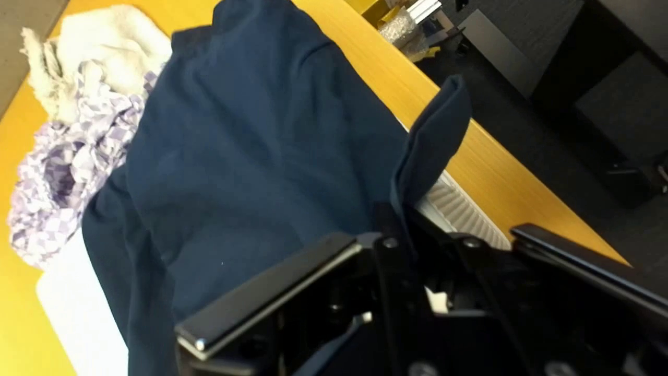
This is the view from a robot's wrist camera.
**Question:** Farther one, the surface at (523, 315) or the surface at (557, 184)?
(A) the surface at (523, 315)
(B) the surface at (557, 184)
**Answer:** (B)

**Question:** Farther one, the surface at (640, 38) or the surface at (556, 164)?
(A) the surface at (640, 38)
(B) the surface at (556, 164)
**Answer:** (B)

**Question:** Farther one, the surface at (283, 319) or the surface at (58, 40)?
(A) the surface at (283, 319)
(B) the surface at (58, 40)
**Answer:** (B)

**Question:** Does the surface at (235, 163) sit beyond the 40 centimeters mark from the camera?
(A) Yes
(B) No
**Answer:** (B)

**Question:** What's the length of the vector from the surface at (556, 164) to the surface at (557, 184)?
(A) 7.8 centimeters
(B) 11.4 centimeters
(C) 5.4 centimeters
(D) 3.7 centimeters
**Answer:** (C)

